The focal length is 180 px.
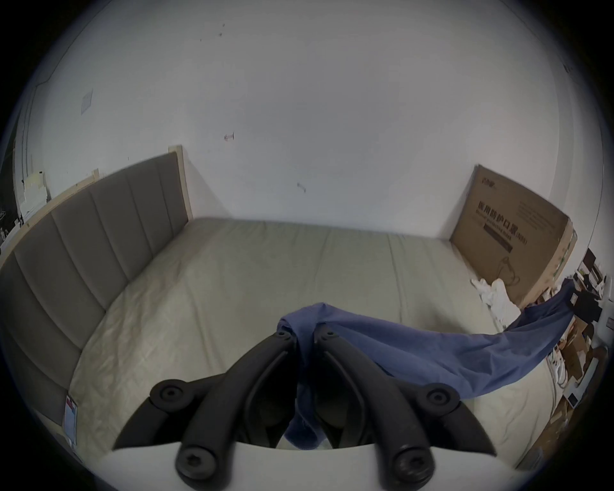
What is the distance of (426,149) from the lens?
0.642 meters

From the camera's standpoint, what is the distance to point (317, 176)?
0.756m

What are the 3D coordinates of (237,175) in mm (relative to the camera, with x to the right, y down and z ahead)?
(-317, -325, 756)

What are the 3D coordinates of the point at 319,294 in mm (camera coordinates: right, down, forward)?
(34, 134, 496)

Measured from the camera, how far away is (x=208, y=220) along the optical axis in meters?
0.824

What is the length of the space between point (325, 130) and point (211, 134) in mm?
503

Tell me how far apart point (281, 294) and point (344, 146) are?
624mm

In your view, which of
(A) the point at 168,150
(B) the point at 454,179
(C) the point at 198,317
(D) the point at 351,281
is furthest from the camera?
(B) the point at 454,179

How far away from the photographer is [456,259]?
0.713 metres

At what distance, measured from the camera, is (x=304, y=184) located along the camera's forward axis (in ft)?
2.552

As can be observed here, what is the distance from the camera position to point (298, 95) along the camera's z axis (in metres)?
0.562

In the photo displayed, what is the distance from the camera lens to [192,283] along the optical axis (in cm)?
47.1

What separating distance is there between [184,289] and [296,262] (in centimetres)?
36.8

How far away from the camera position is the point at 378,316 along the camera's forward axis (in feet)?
1.434

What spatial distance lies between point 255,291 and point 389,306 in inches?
14.96

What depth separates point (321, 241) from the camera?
72.8cm

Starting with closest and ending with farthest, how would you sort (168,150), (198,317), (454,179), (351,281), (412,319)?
(198,317) → (412,319) → (351,281) → (168,150) → (454,179)

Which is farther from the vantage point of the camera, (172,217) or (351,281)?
(172,217)

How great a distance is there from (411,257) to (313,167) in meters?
0.570

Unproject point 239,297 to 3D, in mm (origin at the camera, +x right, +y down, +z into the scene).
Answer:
(-181, 138, 456)

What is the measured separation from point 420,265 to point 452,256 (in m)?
0.301

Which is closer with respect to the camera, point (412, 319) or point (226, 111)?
point (412, 319)

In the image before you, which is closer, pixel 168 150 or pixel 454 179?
pixel 168 150
